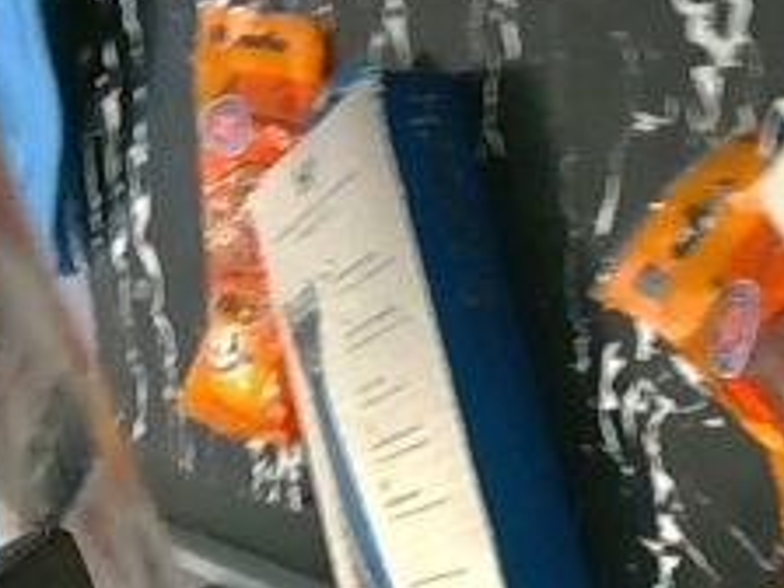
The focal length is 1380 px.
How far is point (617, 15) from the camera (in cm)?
38.9
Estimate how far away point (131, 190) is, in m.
0.733
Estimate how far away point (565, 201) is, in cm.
42.2
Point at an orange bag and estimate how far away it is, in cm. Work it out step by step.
Pixel: (260, 61)
Edges: (231, 435), (263, 17)
Span in pixels = √((263 − 231)² + (435 − 17)²) = 419 px
True span ≈ 17.8 cm
Distance = focal length × true span / span in pixels = 1380 × 17.8 / 419 = 58.6 cm
